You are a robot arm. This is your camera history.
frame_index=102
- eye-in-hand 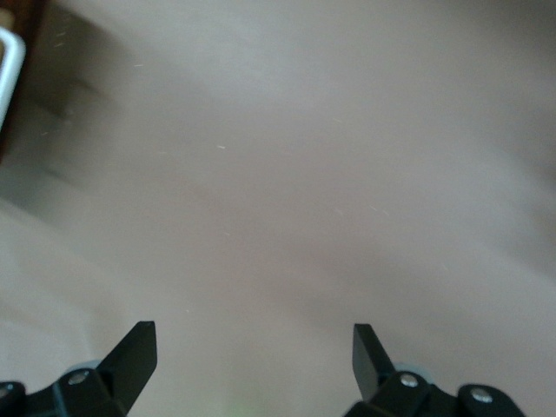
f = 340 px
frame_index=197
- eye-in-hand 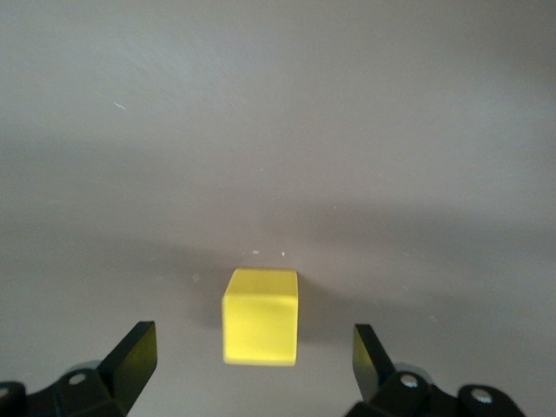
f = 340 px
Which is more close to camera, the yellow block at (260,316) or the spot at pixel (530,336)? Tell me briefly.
the yellow block at (260,316)
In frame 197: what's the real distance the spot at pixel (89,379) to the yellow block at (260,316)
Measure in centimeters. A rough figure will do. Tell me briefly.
13 cm
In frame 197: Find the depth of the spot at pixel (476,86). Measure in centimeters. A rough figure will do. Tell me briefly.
23 cm, roughly.
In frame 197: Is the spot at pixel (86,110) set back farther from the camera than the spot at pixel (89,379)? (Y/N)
Y
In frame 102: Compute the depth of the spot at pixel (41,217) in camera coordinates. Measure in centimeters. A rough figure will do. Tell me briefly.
62 cm or so.
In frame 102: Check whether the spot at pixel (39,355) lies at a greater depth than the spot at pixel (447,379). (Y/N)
Y
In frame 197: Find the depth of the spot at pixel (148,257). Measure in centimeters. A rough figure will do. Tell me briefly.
Roughly 27 cm from the viewpoint.
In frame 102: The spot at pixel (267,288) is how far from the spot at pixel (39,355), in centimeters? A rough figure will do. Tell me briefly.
About 51 cm.
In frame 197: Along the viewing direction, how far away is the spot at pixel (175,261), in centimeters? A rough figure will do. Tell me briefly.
It's about 27 cm away.
